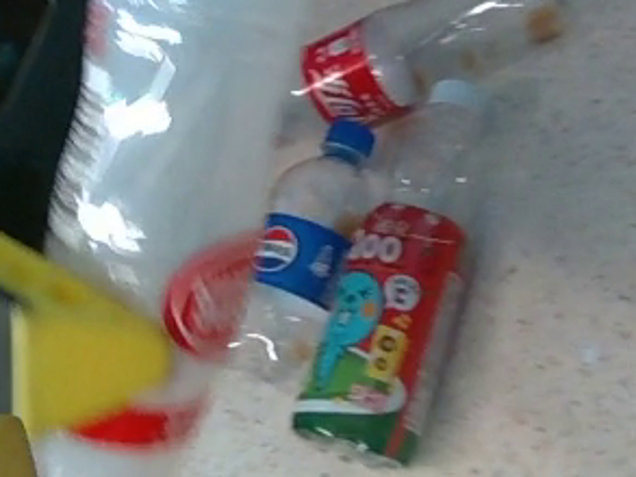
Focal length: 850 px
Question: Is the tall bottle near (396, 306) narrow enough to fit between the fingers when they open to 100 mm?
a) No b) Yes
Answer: b) Yes

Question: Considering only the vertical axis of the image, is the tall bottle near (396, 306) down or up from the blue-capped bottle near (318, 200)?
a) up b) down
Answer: b) down

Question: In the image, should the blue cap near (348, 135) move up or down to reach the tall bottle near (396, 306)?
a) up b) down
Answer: b) down

